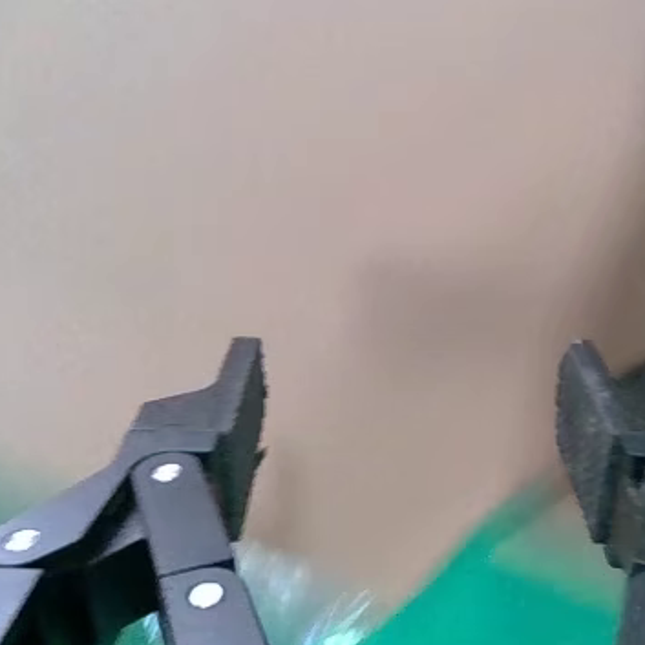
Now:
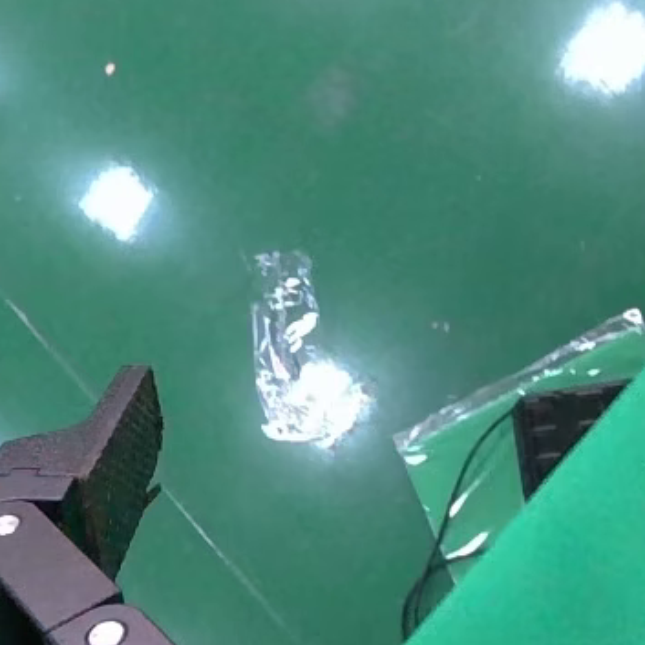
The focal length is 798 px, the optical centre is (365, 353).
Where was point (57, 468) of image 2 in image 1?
on the gripper
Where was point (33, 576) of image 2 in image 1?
on the gripper
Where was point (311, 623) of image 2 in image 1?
out of view
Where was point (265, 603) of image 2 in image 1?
out of view
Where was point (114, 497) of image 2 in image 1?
on the gripper
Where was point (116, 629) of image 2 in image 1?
on the gripper
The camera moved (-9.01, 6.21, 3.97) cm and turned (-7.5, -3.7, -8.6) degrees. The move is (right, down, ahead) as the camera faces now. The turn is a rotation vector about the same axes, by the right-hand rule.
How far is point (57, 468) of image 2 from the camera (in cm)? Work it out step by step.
In image 1: it moves with the camera, so can't triangulate
Depth ~ 12.2 cm
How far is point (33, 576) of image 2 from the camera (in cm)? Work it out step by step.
In image 1: it moves with the camera, so can't triangulate
Depth ~ 9.6 cm
